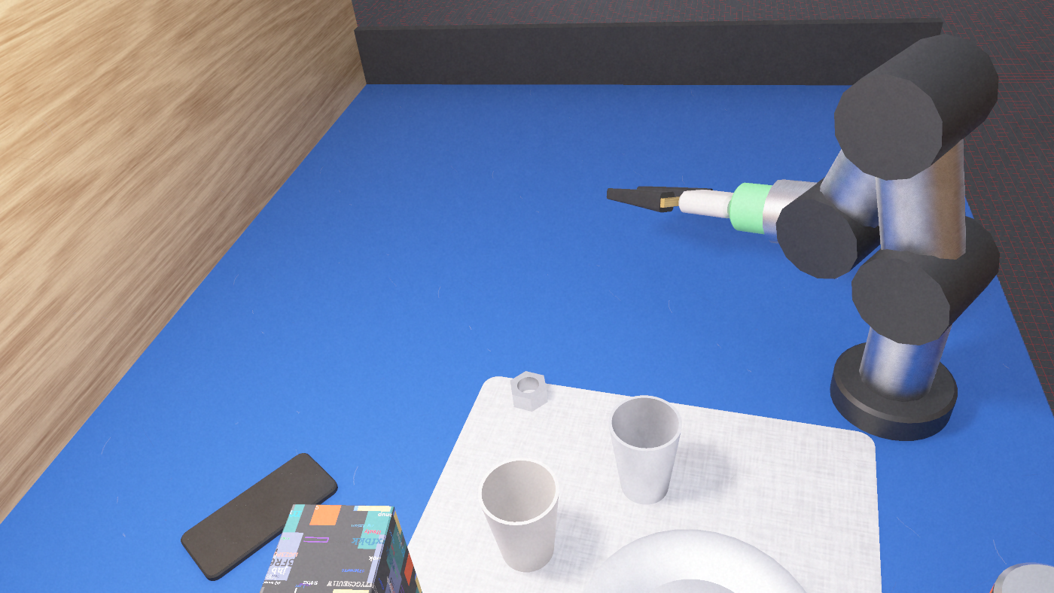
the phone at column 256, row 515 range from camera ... 77.8 centimeters.
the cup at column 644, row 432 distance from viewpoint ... 76.2 centimeters.
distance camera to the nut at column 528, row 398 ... 85.0 centimeters.
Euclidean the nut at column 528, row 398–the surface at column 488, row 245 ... 33.1 centimeters.
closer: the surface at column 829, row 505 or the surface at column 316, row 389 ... The surface at column 829, row 505.
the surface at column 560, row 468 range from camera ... 79.8 centimeters.
